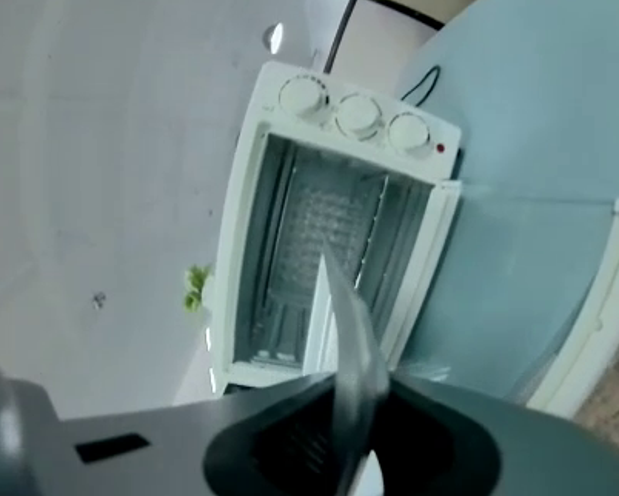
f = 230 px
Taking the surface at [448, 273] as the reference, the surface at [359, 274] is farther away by 10.5 inches.
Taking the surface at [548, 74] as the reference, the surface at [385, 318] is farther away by 9.2 inches.
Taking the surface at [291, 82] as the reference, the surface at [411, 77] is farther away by 12.6 inches.
